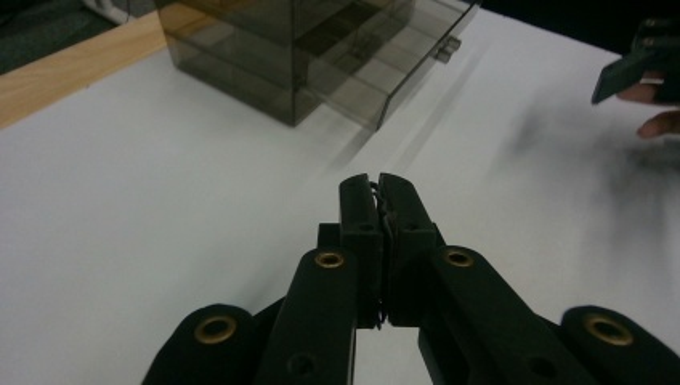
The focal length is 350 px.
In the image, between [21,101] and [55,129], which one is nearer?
[55,129]

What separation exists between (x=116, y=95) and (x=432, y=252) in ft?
1.009

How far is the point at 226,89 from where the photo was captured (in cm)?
29.3

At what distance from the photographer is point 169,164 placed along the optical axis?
248mm

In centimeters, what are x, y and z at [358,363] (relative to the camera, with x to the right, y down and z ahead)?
(1.0, 8.9, 18.1)

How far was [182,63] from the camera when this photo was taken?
0.992 feet

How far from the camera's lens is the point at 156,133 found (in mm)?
264

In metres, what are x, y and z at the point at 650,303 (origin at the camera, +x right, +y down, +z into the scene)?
(0.197, 0.070, 0.219)

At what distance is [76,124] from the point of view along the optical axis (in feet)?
0.860

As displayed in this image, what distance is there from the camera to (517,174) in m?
0.277

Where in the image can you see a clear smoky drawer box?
(307, 48)

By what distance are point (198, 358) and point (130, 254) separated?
0.604 feet

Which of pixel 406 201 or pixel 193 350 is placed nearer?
pixel 193 350

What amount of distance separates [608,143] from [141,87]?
41.4cm

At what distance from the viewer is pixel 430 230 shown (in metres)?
0.080

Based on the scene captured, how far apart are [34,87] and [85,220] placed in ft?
0.598

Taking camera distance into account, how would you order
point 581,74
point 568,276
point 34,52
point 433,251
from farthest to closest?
1. point 34,52
2. point 581,74
3. point 568,276
4. point 433,251

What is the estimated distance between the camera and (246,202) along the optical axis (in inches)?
9.24
